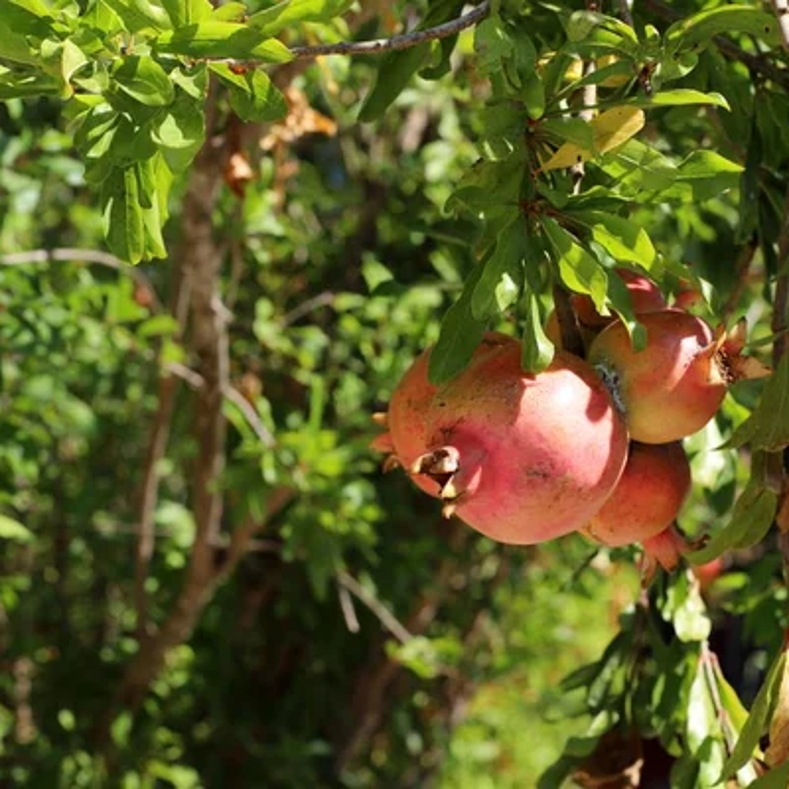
The actual length of the cluster of pomegranate seen at 571,425 is close to 13.6 cm.
The distance from the cluster of pomegranate seen at 571,425 to the thin twig seen at 780,354 is 10.5 cm.
Judging by eye, the cluster of pomegranate seen at 571,425 is 67.9 cm from the camera.
